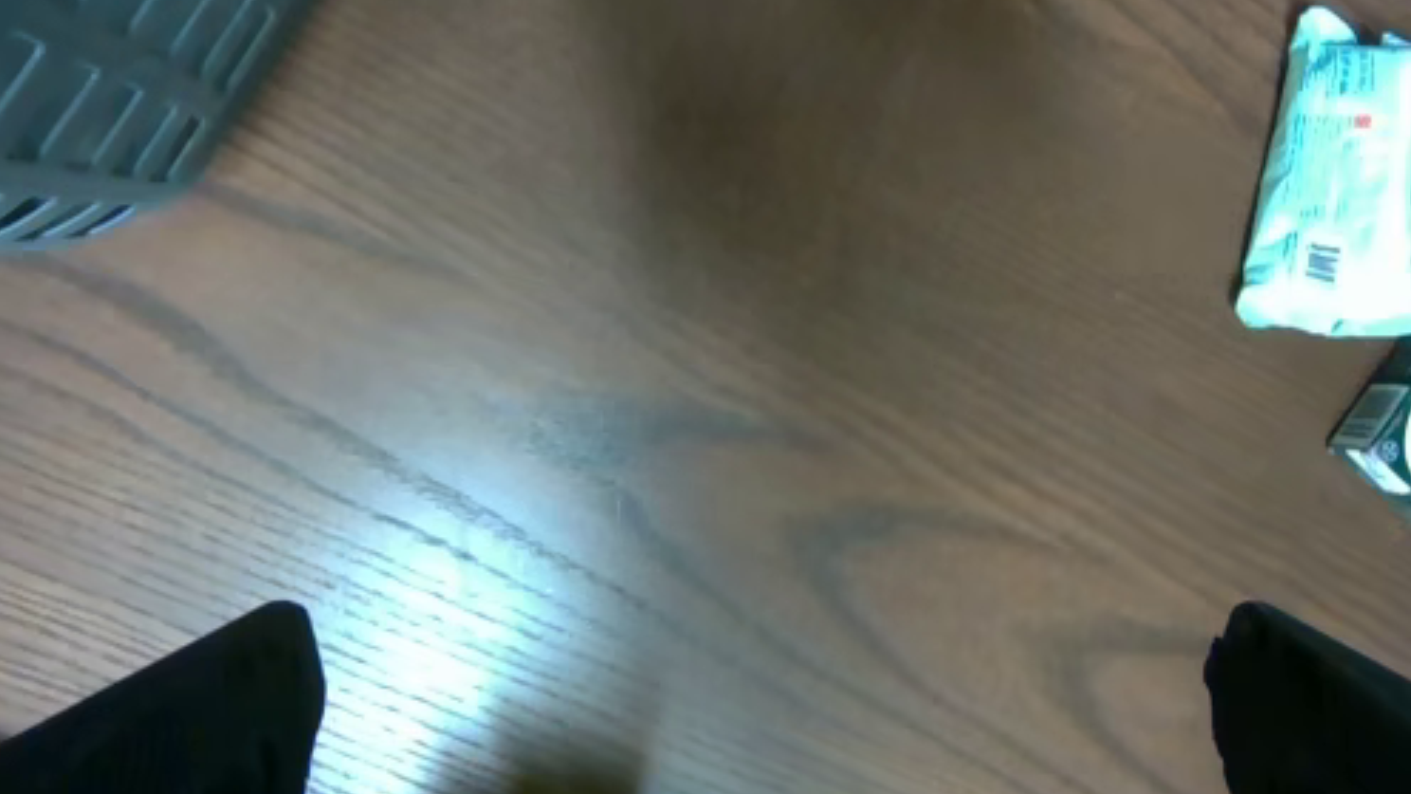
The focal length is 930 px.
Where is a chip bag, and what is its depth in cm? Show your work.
Pixel: (1349, 277)
Opposite edges: (1338, 334), (1397, 41)
Size in the image = √((1397 − 1338)² + (334 − 41)²) = 299 px
Physical size ≈ 11.1 cm
Distance = focal length × physical size / size in the image = 930 × 11.1 / 299 = 34.5 cm
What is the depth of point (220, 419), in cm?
31.1
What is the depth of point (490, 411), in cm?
32.5
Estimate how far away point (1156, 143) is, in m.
0.360
